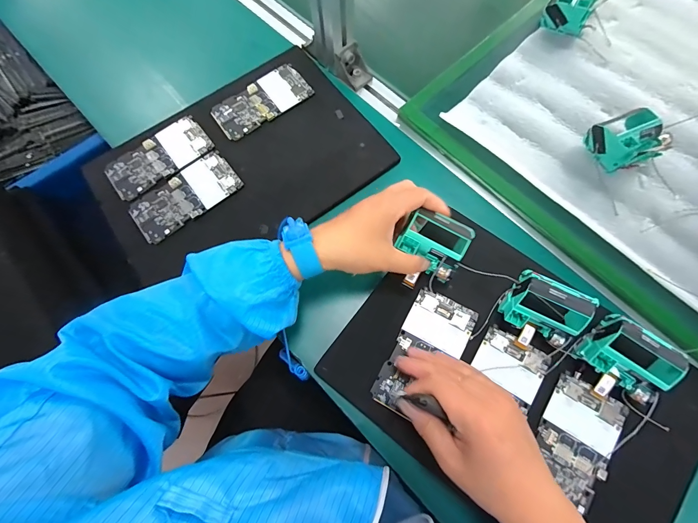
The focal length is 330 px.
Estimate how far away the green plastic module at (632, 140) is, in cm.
38.2
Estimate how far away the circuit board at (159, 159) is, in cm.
42.7
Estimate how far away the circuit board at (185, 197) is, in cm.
41.1
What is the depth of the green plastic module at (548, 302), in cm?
32.4
